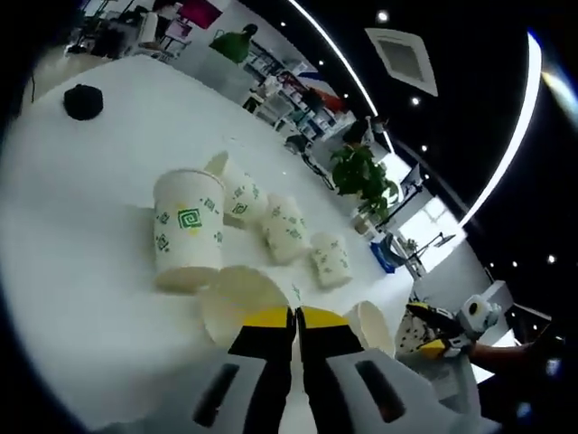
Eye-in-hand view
Prompt: Depth of the spot at (x=451, y=190) from the viewer?
Response: Approximately 386.8 centimetres.

Prompt: Depth to the spot at (x=138, y=221), please.
Response: Around 13.8 centimetres.

Prompt: How far is the spot at (x=138, y=221) away from the spot at (x=384, y=179)?
Response: Roughly 86.0 centimetres.

